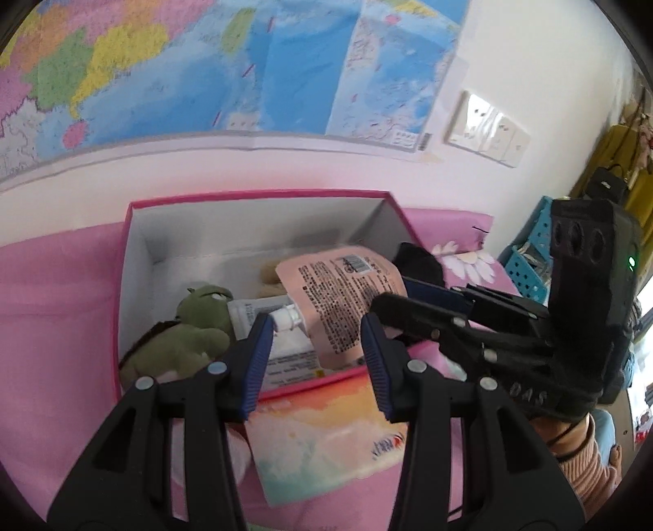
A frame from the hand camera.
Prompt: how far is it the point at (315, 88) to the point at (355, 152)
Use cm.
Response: 10 cm

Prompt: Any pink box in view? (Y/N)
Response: Y

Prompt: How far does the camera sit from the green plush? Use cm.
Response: 16 cm

